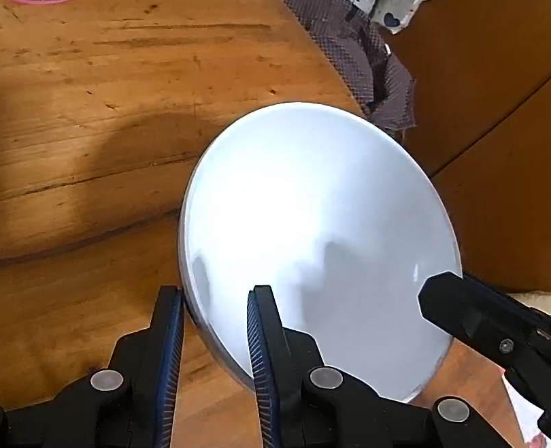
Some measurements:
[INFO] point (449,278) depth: 14.6 centimeters.
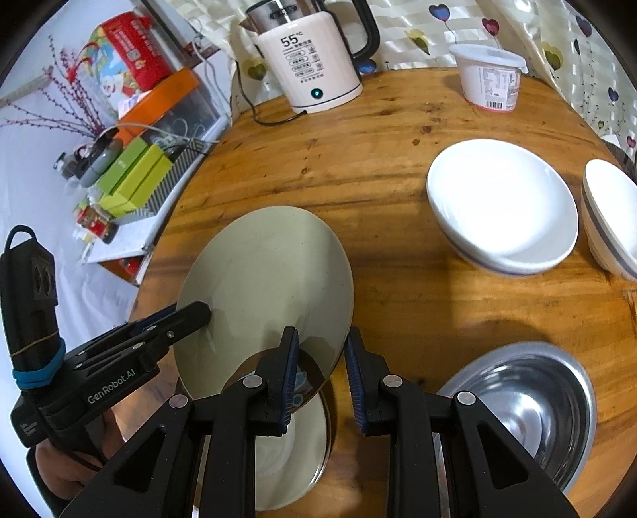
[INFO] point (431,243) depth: 18.4 centimeters.
